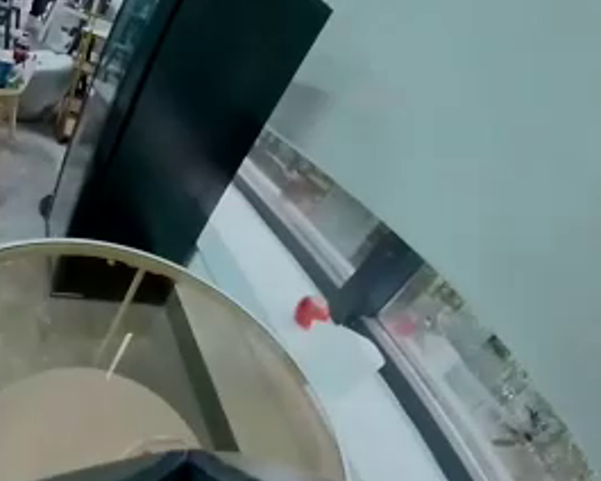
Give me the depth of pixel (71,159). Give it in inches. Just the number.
34.4
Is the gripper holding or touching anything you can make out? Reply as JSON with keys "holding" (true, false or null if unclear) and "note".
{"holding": null, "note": "no clearly held object; only a dark shape shows at the bottom edge"}
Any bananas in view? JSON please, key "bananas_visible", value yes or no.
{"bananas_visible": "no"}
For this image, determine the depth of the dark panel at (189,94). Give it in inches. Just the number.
29.7
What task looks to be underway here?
Unclear from this frame
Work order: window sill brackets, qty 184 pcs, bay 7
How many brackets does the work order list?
184 pcs
